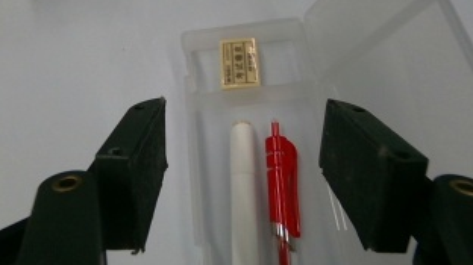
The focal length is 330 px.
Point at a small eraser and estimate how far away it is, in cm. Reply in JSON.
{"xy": [237, 49], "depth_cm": 19.4}
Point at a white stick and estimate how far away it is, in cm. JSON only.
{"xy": [241, 137], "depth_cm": 17.6}
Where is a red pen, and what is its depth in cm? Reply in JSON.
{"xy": [279, 147], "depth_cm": 17.1}
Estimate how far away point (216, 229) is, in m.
0.168
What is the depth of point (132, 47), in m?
0.218
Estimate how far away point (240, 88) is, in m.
0.185
